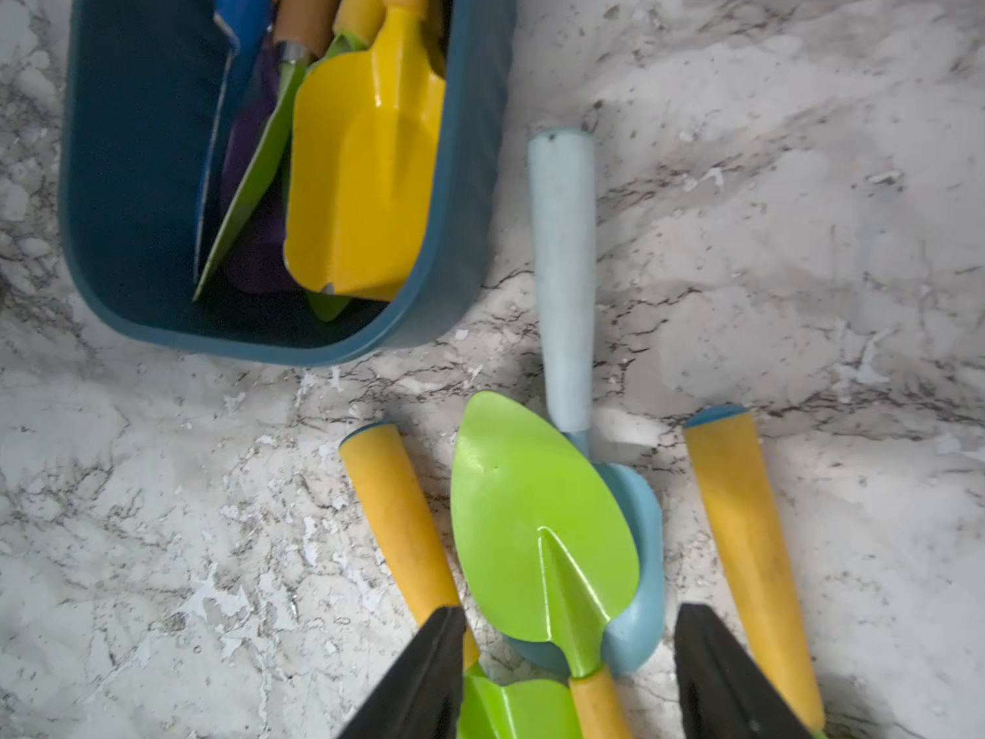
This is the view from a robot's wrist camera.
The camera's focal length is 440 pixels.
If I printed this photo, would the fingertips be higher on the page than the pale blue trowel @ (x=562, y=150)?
no
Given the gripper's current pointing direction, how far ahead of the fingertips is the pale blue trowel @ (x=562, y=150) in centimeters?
10.4
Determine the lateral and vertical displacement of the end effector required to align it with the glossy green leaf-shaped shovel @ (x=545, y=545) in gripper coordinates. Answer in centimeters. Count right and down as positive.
(-0.7, +5.0)
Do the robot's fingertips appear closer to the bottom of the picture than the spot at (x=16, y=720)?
no
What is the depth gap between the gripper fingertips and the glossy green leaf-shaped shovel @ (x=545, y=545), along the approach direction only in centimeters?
7.4
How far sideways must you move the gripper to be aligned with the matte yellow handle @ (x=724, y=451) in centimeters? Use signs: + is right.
+5.7
